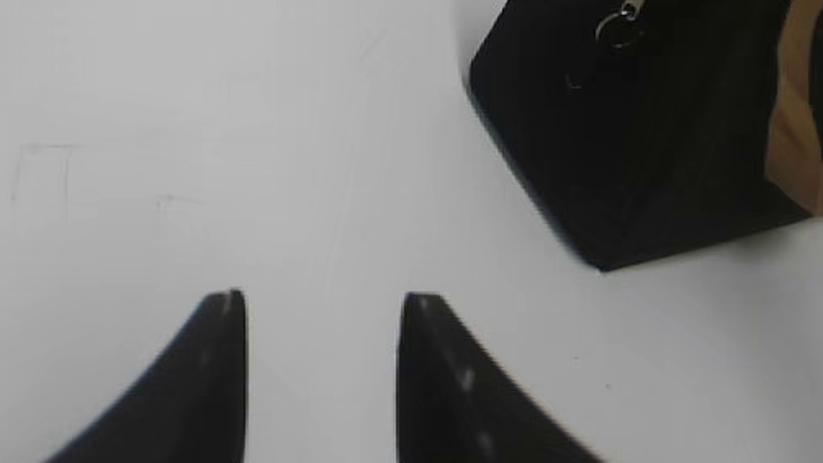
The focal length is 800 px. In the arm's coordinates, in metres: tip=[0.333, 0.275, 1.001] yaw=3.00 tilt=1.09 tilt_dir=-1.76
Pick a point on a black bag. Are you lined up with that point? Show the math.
Black bag: at (634, 113)
Going straight down, the gripper lands: below the image
Error right in the image: about 0.148 m
Error up in the image: about 0.184 m
Image right, in the arm's axes = (cos(yaw), sin(yaw)) = (cos(3.00), sin(3.00)) = (-0.990, 0.141)
Image up, in the arm's axes = (-sin(yaw), cos(yaw)) = (-0.141, -0.990)
Move = error right * image right + error up * image up = 0.148 * (-0.990, 0.141) + 0.184 * (-0.141, -0.990) = (-0.172, -0.161) m
Target = tip + move = (0.333, 0.275) + (-0.172, -0.161) = (0.161, 0.114) m
Distance to move = sqrt((-0.172)^2 + (-0.161)^2) = 0.236 m
Lined up (within 0.02 m)? 0.236 >= 0.02, so no
